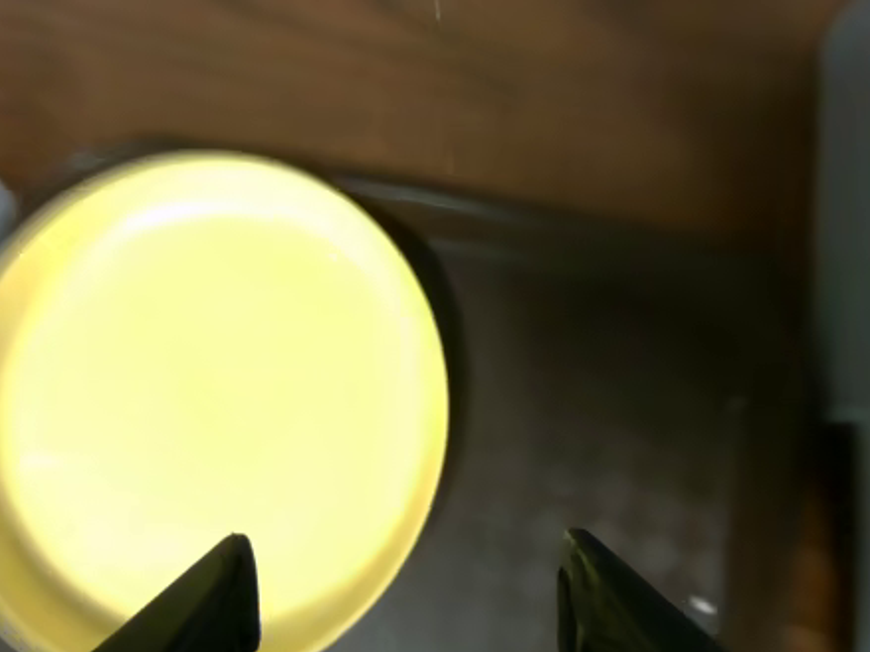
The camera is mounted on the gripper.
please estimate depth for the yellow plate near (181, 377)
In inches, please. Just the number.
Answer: 9.6
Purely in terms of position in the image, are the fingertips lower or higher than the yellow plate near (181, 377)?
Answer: lower
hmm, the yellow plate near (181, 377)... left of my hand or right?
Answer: left
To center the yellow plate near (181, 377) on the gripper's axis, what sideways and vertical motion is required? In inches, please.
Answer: left by 3.2 and down by 1.5
